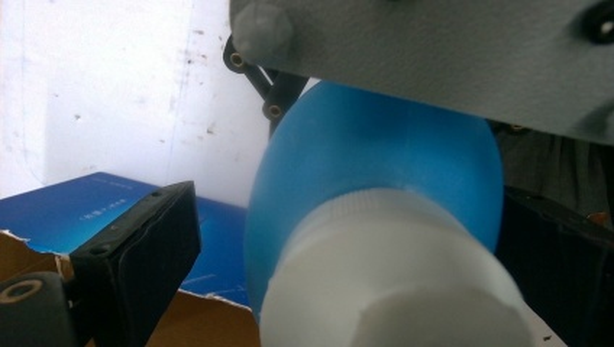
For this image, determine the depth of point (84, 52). 0.340 meters.
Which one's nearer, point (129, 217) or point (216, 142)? Point (129, 217).
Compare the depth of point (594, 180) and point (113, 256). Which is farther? Point (594, 180).
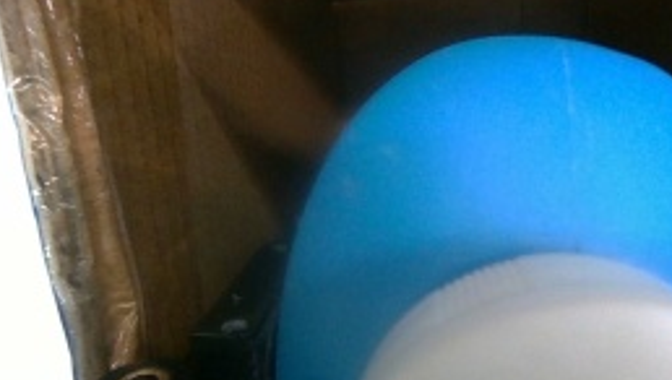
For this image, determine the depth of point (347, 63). 0.208 meters.
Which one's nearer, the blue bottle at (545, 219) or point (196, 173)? The blue bottle at (545, 219).
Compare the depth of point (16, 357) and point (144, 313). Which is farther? Point (16, 357).
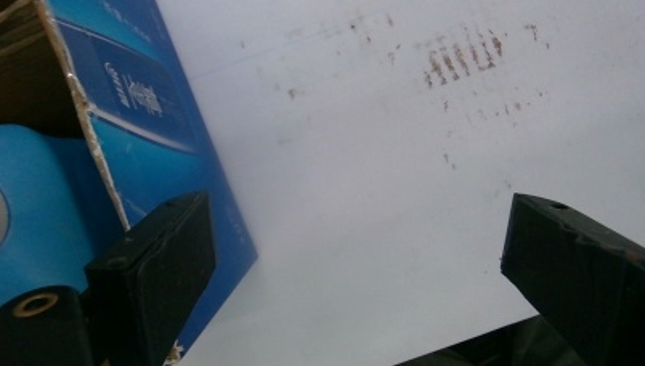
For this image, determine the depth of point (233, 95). 0.295 meters.
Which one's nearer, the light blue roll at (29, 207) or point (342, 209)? The light blue roll at (29, 207).
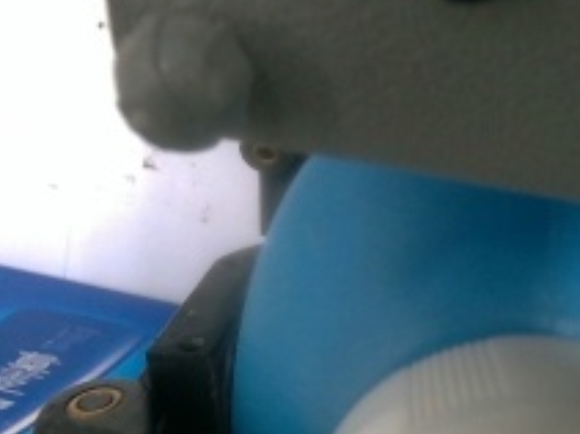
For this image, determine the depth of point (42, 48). 0.347 meters.
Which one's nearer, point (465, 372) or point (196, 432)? Point (465, 372).
